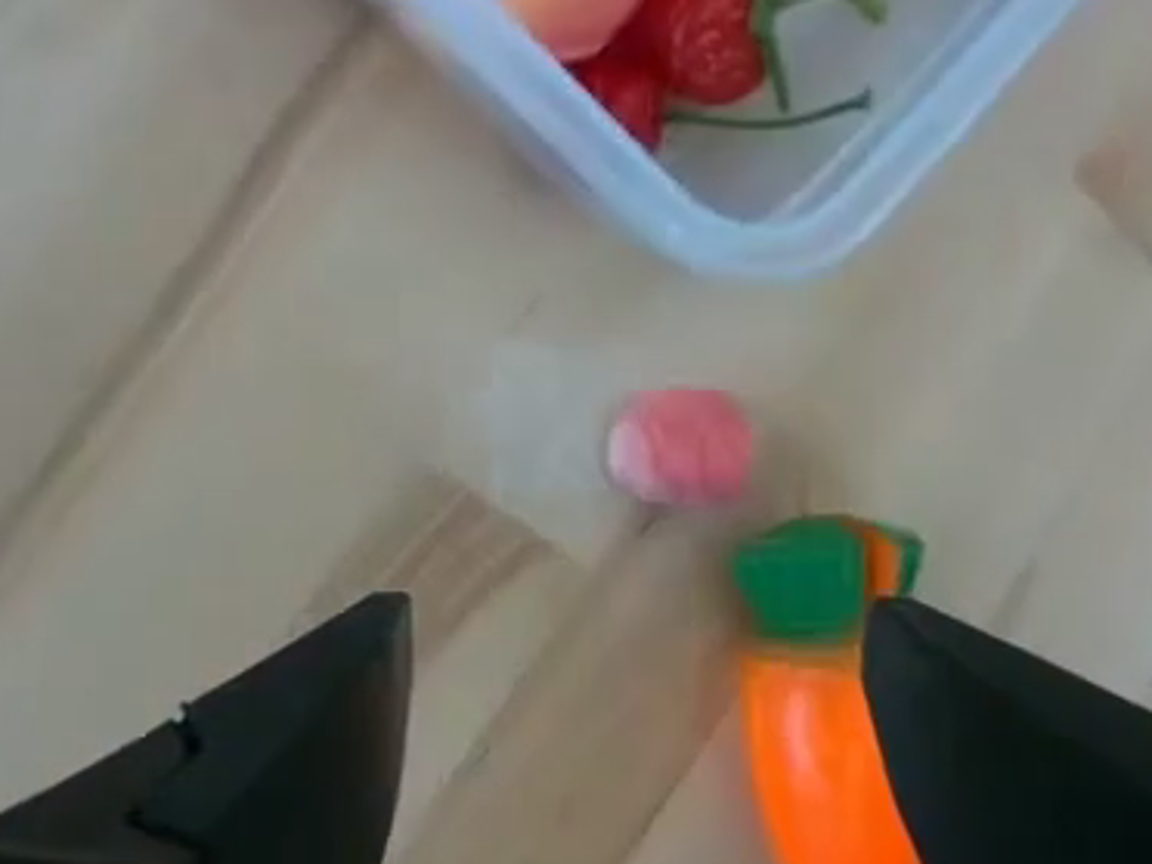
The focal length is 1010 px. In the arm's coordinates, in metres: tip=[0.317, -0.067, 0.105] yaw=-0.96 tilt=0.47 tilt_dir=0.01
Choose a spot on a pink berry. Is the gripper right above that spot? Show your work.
Pink berry: pixel (682, 435)
Going straight down, the gripper lands at: (464, 567)
Offset right in the picture ≈ 0.043 m
Offset up in the picture ≈ 0.028 m
Picture right, in the arm's axes = (cos(yaw), sin(yaw)) = (cos(-0.96), sin(-0.96)) = (0.574, -0.819)
Picture up, in the arm's axes = (-sin(yaw), cos(yaw)) = (0.819, 0.574)
Move = offset right * picture right + offset up * picture up = 0.043 * (0.574, -0.819) + 0.028 * (0.819, 0.574) = (0.048, -0.019) m
Goal = tip + move = (0.317, -0.067) + (0.048, -0.019) = (0.365, -0.086) m
Distance to move = sqrt(0.048^2 + (-0.019)^2) = 0.052 m
Lined up (within 0.02 m)? 0.052 >= 0.02, so no
